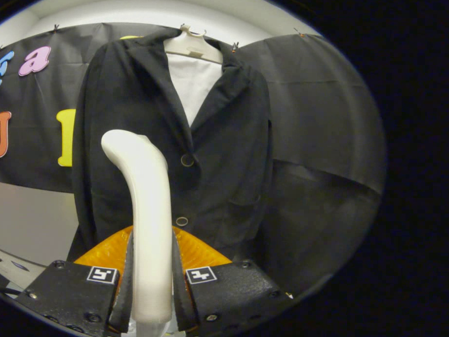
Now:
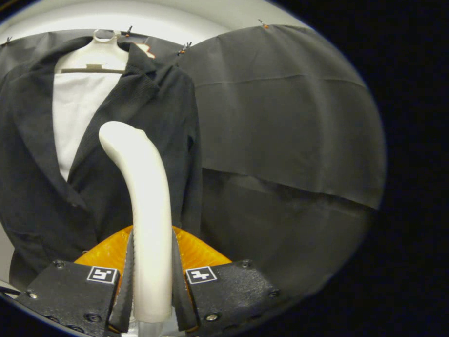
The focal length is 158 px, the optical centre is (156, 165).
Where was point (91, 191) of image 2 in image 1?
[207, 151]
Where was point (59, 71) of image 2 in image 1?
[166, 52]
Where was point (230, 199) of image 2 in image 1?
[283, 186]
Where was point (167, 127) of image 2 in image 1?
[257, 110]
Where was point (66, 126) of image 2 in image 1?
[183, 97]
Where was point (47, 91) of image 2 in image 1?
[165, 65]
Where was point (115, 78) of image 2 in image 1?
[218, 66]
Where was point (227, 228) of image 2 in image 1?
[277, 215]
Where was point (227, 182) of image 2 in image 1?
[281, 170]
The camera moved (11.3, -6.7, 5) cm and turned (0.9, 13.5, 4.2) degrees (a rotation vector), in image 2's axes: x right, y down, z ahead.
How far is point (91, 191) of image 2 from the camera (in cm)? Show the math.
Match in image 1: (207, 151)
Lens distortion: too large to triangulate
Estimated depth: about 20.7 cm
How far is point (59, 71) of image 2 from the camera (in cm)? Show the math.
Match in image 1: (166, 52)
Lens distortion: too large to triangulate
Estimated depth: about 18.1 cm
